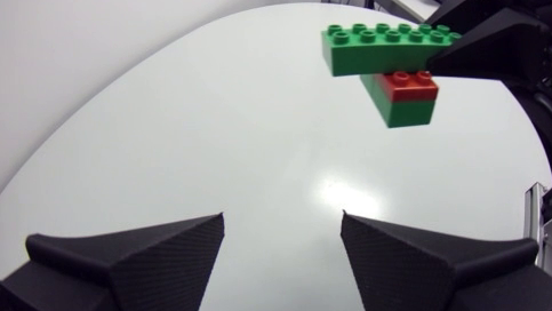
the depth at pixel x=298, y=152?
Pixel x=298, y=152 sits about 37.2 centimetres away.

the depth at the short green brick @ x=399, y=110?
The short green brick @ x=399, y=110 sits about 13.5 centimetres away.

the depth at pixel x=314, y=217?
Pixel x=314, y=217 sits about 31.0 centimetres away.

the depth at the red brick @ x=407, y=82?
The red brick @ x=407, y=82 sits about 12.9 centimetres away.

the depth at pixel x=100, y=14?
Pixel x=100, y=14 sits about 40.0 centimetres away.

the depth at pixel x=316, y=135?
Pixel x=316, y=135 sits about 39.0 centimetres away.

